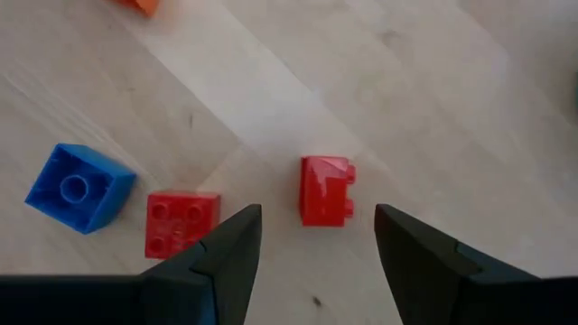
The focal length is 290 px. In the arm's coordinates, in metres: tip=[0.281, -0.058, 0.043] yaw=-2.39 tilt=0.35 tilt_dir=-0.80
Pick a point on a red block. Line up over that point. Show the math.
Red block: pixel (325, 190)
Where the gripper would land: (315, 205)
Error right in the picture ≈ 0.005 m
Error up in the picture ≈ 0.007 m
Picture right, in the arm's axes = (cos(yaw), sin(yaw)) = (cos(-2.39), sin(-2.39)) = (-0.731, -0.683)
Picture up, in the arm's axes = (-sin(yaw), cos(yaw)) = (0.683, -0.731)
Move = error right · picture right + error up · picture up = 0.005 · (-0.731, -0.683) + 0.007 · (0.683, -0.731) = (0.001, -0.009) m
Target = tip + move = (0.281, -0.058) + (0.001, -0.009) = (0.282, -0.067) m
Length of the move = √(0.001² + (-0.009)²) = 0.009 m
Lined up already (within 0.02 m)? 0.009 < 0.02, so yes
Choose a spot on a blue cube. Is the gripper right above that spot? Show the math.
Blue cube: pixel (79, 186)
Where the gripper would land: (315, 205)
Error right in the picture ≈ -0.111 m
Error up in the picture ≈ 0.007 m
Picture right, in the arm's axes = (cos(yaw), sin(yaw)) = (cos(-2.39), sin(-2.39)) = (-0.731, -0.683)
Picture up, in the arm's axes = (-sin(yaw), cos(yaw)) = (0.683, -0.731)
Move = error right · picture right + error up · picture up = -0.111 · (-0.731, -0.683) + 0.007 · (0.683, -0.731) = (0.086, 0.071) m
Target = tip + move = (0.281, -0.058) + (0.086, 0.071) = (0.367, 0.013) m
Length of the move = √(0.086² + 0.071²) = 0.112 m
Lined up (within 0.02 m)? 0.112 ≥ 0.02, so no
